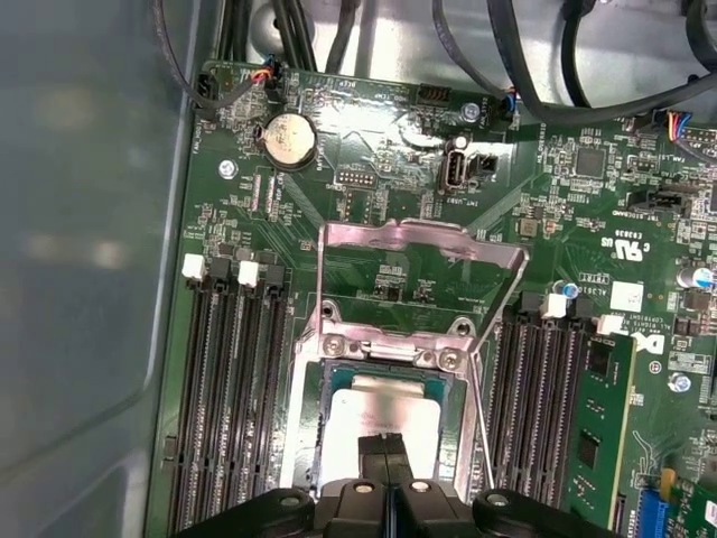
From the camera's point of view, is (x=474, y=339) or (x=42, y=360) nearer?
(x=42, y=360)

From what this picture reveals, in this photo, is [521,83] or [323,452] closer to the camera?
[521,83]

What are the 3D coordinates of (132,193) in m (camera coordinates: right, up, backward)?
(-0.074, 0.026, -0.146)

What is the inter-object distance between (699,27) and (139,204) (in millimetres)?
218

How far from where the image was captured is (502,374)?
0.179 metres

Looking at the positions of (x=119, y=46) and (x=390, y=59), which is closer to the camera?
(x=119, y=46)

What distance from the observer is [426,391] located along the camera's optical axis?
175mm

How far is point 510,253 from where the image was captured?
13.0 centimetres

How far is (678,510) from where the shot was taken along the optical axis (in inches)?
6.56

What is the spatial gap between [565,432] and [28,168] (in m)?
0.196

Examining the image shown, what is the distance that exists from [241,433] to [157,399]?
36 millimetres

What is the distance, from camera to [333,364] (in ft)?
0.577

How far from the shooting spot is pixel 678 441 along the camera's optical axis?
0.182m

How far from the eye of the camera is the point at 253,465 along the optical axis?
178mm

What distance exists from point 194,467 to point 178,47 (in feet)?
0.532

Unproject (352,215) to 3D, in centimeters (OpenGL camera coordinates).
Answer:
(-0.2, 2.3, -18.0)

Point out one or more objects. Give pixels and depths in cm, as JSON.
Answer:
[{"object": "green motherboard", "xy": [370, 168], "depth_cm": 18.0}, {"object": "cpu", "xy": [388, 406], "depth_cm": 17.2}]

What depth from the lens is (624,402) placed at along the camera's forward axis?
149mm
